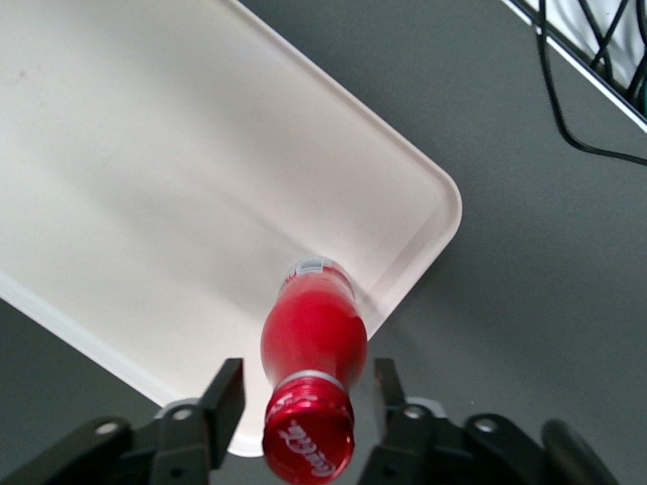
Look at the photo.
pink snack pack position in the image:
can't see any pink snack pack
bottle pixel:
(313, 338)
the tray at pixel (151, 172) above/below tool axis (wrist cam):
up by 8.7 cm
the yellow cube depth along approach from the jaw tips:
not in frame
